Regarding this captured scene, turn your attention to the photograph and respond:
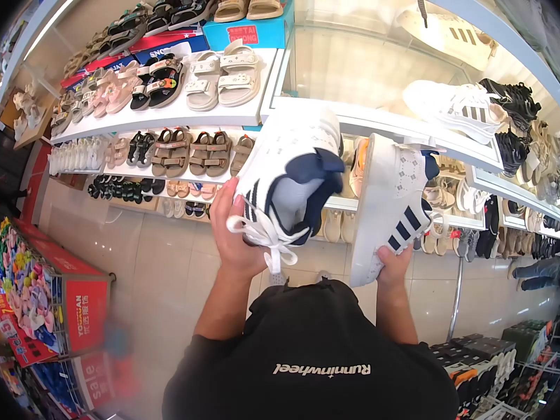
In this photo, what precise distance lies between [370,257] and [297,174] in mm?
216

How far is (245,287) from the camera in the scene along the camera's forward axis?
13.94 inches

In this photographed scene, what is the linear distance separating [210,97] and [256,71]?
0.366 ft

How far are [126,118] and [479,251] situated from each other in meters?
2.22

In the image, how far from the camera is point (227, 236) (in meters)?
0.29

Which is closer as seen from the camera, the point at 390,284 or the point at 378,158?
the point at 378,158

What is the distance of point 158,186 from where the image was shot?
1.25 meters

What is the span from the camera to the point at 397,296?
338 mm

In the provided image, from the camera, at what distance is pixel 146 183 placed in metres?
1.20

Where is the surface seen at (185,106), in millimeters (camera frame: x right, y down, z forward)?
(-198, -213, 379)

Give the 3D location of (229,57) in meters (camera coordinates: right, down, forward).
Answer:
(-0.100, -0.293, 0.332)

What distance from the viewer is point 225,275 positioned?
32.9 cm

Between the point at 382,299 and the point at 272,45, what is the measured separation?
0.62 m

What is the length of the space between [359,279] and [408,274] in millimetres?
1553

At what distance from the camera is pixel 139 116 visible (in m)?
0.41

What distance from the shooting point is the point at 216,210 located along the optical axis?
0.963 ft

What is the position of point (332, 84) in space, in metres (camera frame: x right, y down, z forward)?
(0.201, -0.489, 0.714)

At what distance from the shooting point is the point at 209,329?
1.179 ft

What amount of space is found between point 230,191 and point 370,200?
0.19 metres
